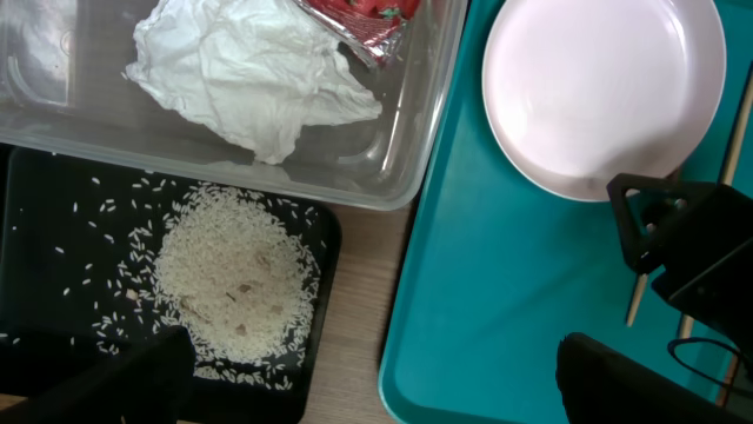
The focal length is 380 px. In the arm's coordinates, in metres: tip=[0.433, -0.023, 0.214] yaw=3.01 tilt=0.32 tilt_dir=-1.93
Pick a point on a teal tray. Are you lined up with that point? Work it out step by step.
Teal tray: pixel (515, 278)
Where the gripper would land: (357, 217)
Gap right in the picture: about 0.135 m
Gap up in the picture: about -0.053 m
Picture right, in the arm's axes = (cos(yaw), sin(yaw)) = (cos(3.01), sin(3.01)) = (-0.991, 0.131)
Picture up, in the arm's axes = (-sin(yaw), cos(yaw)) = (-0.131, -0.991)
Move = gap right * picture right + gap up * picture up = 0.135 * (-0.991, 0.131) + (-0.053) * (-0.131, -0.991) = (-0.127, 0.070) m
Goal = tip + move = (0.433, -0.023) + (-0.127, 0.070) = (0.306, 0.047) m
Length of the move = sqrt((-0.127)^2 + 0.070^2) = 0.145 m
Lined up (within 0.02 m)? 0.145 >= 0.02, so no
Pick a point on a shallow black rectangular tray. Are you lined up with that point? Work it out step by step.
Shallow black rectangular tray: pixel (51, 183)
Where the gripper would land: (357, 217)
Gap right in the picture: about -0.236 m
Gap up in the picture: about 0.027 m
Picture right, in the arm's axes = (cos(yaw), sin(yaw)) = (cos(3.01), sin(3.01)) = (-0.991, 0.131)
Picture up, in the arm's axes = (-sin(yaw), cos(yaw)) = (-0.131, -0.991)
Move = gap right * picture right + gap up * picture up = -0.236 * (-0.991, 0.131) + 0.027 * (-0.131, -0.991) = (0.230, -0.058) m
Goal = tip + move = (0.433, -0.023) + (0.230, -0.058) = (0.663, -0.081) m
Length of the move = sqrt(0.230^2 + (-0.058)^2) = 0.237 m
Lined up (within 0.02 m)? 0.237 >= 0.02, so no
